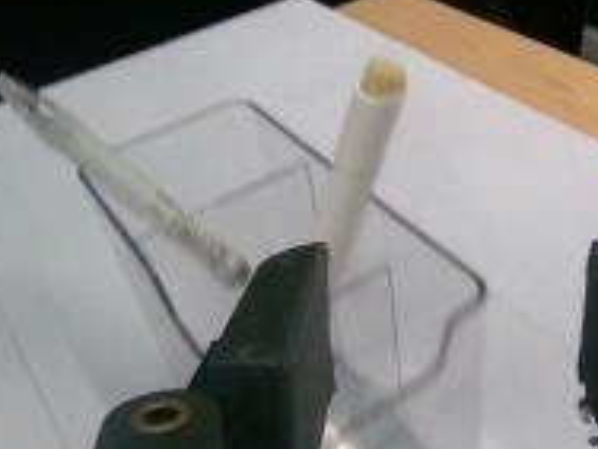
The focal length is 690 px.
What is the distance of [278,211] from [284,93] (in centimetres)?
24.8

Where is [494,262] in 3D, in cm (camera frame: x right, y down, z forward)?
(8.9, 1.7, 30.3)

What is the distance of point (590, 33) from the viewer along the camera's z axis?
177.8 centimetres

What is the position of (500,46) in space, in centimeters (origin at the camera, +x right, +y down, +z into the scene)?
(15.1, -13.3, 50.7)

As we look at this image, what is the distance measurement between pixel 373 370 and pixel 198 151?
9.5 centimetres

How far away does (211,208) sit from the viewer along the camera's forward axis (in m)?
0.211

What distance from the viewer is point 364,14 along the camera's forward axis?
0.585 m

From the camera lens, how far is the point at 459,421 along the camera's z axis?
6.89 inches

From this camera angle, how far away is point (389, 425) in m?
0.157

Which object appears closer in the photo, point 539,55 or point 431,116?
point 431,116

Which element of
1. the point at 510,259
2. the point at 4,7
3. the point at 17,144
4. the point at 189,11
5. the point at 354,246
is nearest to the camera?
the point at 354,246

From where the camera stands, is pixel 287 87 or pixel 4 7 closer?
pixel 287 87

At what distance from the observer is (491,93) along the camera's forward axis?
0.418m

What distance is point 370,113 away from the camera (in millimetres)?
172

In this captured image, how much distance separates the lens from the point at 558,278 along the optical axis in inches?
11.37

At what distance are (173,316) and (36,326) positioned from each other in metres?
0.165

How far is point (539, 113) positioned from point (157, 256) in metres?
0.267
